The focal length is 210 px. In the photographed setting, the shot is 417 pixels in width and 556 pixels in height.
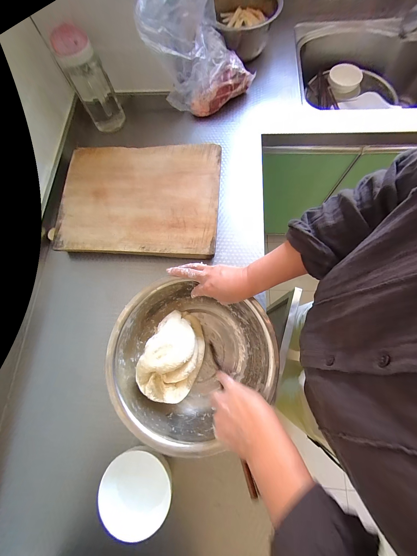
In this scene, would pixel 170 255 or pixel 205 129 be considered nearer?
pixel 170 255

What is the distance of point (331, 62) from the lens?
0.806 metres

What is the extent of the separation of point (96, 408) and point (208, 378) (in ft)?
1.000

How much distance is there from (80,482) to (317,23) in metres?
1.467

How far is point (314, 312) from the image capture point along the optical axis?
29.2 centimetres

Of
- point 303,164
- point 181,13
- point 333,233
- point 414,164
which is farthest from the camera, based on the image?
point 303,164

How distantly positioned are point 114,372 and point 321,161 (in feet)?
3.903

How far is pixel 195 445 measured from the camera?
33.6 centimetres

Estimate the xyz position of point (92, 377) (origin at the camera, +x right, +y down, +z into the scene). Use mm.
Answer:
(-290, 248, 534)

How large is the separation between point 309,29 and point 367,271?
40.40 inches

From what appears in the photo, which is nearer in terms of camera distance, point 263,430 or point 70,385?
point 263,430

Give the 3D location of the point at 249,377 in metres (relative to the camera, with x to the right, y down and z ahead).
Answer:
(0.079, 0.192, 0.414)

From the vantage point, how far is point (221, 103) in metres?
0.610

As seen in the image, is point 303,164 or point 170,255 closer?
point 170,255

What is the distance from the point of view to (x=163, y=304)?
0.453 m

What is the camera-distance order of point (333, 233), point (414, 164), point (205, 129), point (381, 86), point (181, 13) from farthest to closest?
point (381, 86) → point (205, 129) → point (181, 13) → point (333, 233) → point (414, 164)

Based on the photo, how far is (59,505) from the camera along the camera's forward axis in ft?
1.350

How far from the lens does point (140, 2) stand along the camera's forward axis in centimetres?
40.8

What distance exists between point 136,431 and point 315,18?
50.08 inches

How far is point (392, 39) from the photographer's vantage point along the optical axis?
0.740 m

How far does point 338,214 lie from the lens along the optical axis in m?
0.283

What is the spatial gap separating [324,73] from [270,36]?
0.940 feet

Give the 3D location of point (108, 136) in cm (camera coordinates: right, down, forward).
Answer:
(-31.7, -44.9, 68.0)
